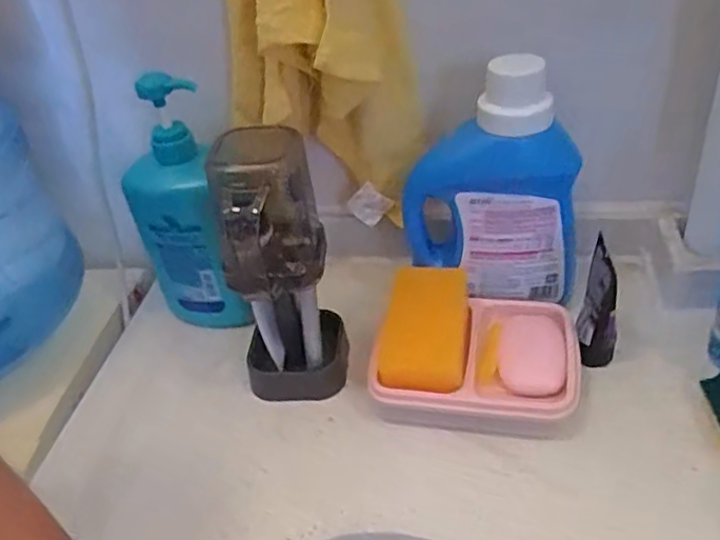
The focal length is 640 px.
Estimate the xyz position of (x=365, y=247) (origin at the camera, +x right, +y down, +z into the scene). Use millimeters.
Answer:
(6, -23, 655)

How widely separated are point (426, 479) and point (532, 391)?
0.104 meters

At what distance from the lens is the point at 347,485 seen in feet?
1.564

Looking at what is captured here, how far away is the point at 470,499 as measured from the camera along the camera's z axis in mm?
459

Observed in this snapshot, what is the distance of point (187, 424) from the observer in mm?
519

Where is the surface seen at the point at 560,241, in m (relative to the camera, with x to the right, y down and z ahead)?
(0.162, -0.023, 0.525)

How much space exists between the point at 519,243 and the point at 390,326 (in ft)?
0.473

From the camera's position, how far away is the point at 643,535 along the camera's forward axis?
1.388 ft

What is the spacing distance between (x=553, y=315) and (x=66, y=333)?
51.5cm

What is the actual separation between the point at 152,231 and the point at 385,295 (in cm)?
21.3

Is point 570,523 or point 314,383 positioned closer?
point 570,523

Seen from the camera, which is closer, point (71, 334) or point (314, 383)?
point (314, 383)

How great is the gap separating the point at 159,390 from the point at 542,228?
0.346 meters

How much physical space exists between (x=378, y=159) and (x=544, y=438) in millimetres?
266

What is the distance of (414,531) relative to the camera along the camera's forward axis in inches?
17.30

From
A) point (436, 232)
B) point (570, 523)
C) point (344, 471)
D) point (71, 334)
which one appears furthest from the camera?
point (71, 334)

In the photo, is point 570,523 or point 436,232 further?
point 436,232

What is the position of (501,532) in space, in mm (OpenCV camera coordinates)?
(95, 176, 434)

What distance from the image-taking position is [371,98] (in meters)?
0.511

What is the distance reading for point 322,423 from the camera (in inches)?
20.47

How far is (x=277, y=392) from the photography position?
0.533 meters

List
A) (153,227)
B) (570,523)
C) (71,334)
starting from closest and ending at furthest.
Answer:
(570,523) → (153,227) → (71,334)

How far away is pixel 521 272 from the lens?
548mm
